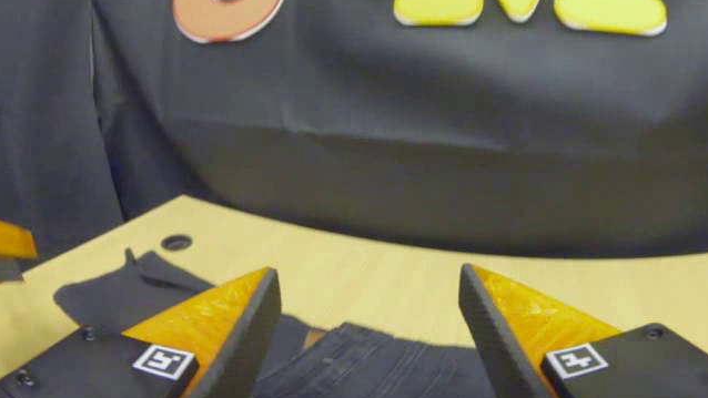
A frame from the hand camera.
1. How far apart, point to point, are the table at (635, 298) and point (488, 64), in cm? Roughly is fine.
40 centimetres
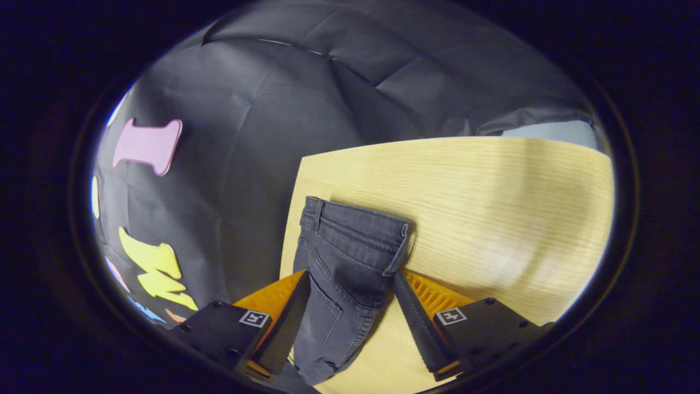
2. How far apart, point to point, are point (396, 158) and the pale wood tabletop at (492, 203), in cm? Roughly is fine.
10 centimetres
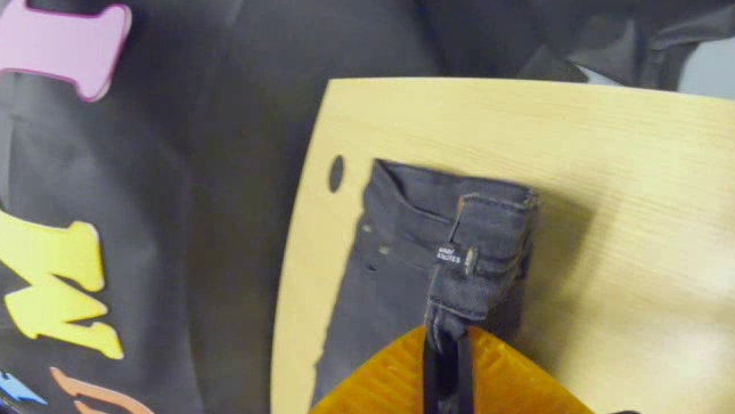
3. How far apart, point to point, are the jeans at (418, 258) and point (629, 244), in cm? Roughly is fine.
16 centimetres
